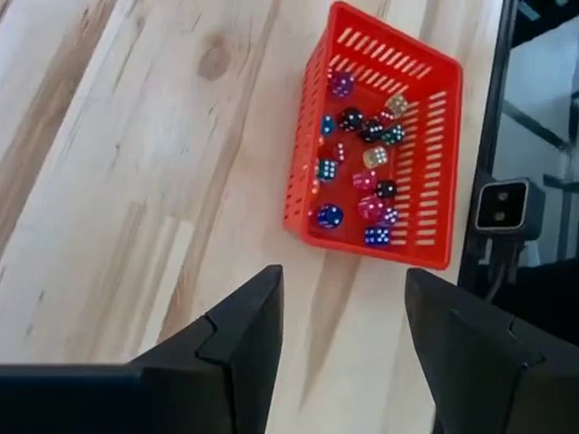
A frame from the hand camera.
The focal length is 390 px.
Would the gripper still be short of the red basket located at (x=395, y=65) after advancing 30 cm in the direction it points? No
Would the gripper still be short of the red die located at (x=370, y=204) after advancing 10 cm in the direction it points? Yes
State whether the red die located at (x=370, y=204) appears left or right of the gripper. Right
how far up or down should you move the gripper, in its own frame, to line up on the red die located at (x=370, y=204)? Down: 3.3 cm
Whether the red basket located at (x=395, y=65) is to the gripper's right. Yes
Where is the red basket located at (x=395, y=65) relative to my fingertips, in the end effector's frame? Right: 5.3 cm, then up: 6.4 cm, then forward: 21.2 cm
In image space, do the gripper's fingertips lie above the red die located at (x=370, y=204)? No
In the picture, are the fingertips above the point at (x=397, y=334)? Yes
